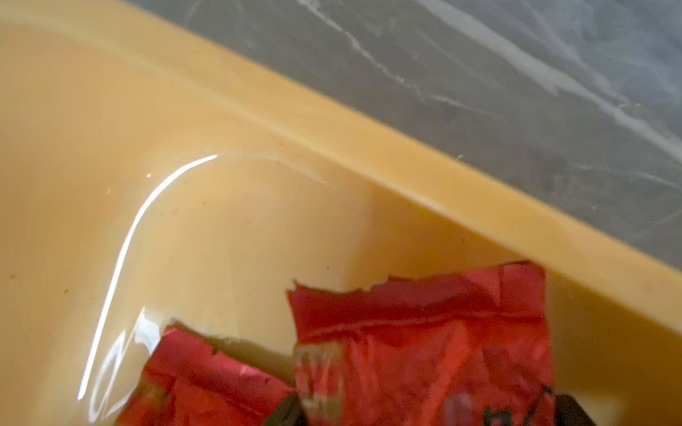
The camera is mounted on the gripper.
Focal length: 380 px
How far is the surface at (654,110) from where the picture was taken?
about 8.8 cm
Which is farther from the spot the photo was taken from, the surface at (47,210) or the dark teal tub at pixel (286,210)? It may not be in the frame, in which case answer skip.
skip
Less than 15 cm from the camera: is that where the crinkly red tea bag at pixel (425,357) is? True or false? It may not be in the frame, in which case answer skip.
true
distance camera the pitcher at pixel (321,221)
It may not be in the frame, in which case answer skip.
skip
